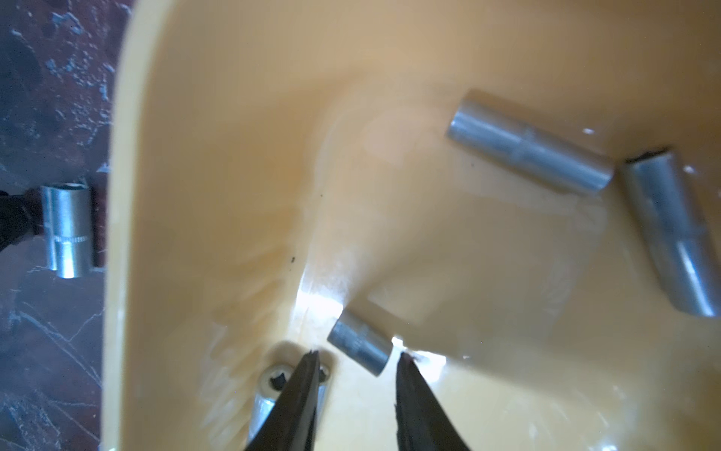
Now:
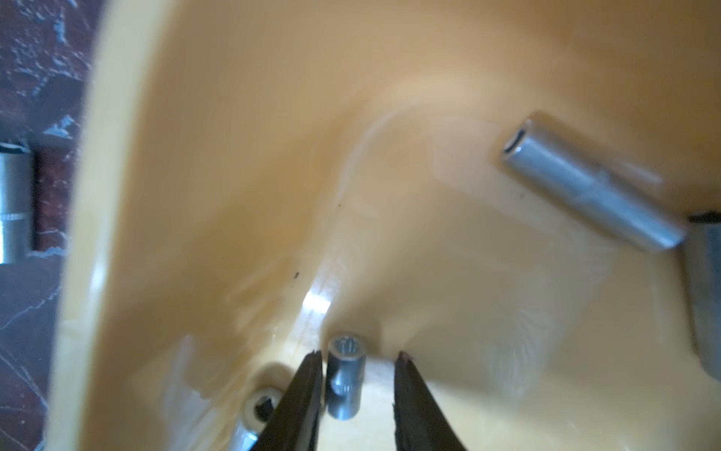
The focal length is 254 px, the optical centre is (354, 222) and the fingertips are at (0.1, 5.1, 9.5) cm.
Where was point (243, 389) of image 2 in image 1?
[258, 366]
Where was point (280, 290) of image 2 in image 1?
[279, 274]
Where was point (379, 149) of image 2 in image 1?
[347, 143]
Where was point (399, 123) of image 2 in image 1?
[361, 118]
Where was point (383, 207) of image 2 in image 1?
[358, 193]
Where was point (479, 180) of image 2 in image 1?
[437, 157]
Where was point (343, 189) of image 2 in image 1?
[321, 180]
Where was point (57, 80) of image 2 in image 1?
[104, 129]
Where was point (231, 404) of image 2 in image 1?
[249, 380]
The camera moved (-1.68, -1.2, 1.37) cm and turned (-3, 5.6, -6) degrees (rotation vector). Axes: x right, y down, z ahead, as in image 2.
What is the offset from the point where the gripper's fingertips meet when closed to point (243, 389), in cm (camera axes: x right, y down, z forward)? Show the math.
Same point in image 1: (258, 366)
Lens distortion: small
Without the rotation = (258, 366) rotated by (3, -5.6, 6) degrees = (217, 343)
Shift in y = 343 - 389 = -46 px
Pixels from centre = 343 - 222 = 121 px
Depth = (focal length × move down - pixels from centre × move ahead) / shift = (254 × (-1.2) - 121 × 1.37) / (-46) = (-304.8 - 165.77) / (-46) = -470.57 / (-46) = 10.2 cm
Right of the camera ≈ -4.5 cm
Down from the camera ≈ 6.3 cm
Offset = (right, down, depth) - fingertips = (-4.5, 6.3, 10.2) - (0.1, 5.1, 9.5) = (-4.6, 1.2, 0.7) cm
Between the fingers? maybe
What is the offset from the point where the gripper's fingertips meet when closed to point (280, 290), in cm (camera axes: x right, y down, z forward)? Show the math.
Same point in image 1: (279, 274)
Lens distortion: small
Without the rotation = (279, 274) rotated by (3, -5.6, 6) degrees = (247, 252)
Shift in y = 252 - 290 = -38 px
Pixels from centre = 252 - 222 = 30 px
Depth = (focal length × move down - pixels from centre × move ahead) / shift = (254 × (-1.2) - 30 × 1.37) / (-38) = (-304.8 - 41.1) / (-38) = -345.9 / (-38) = 9.1 cm
Right of the camera = (x - centre x) × depth / focal length = (280 - 354) × 9.1 / 254 = -2.7 cm
Down from the camera = (y - centre y) × depth / focal length = (290 - 222) × 9.1 / 254 = 2.4 cm
Offset = (right, down, depth) - fingertips = (-2.7, 2.4, 9.1) - (0.1, 5.1, 9.5) = (-2.8, -2.7, -0.4) cm
Between the fingers? no
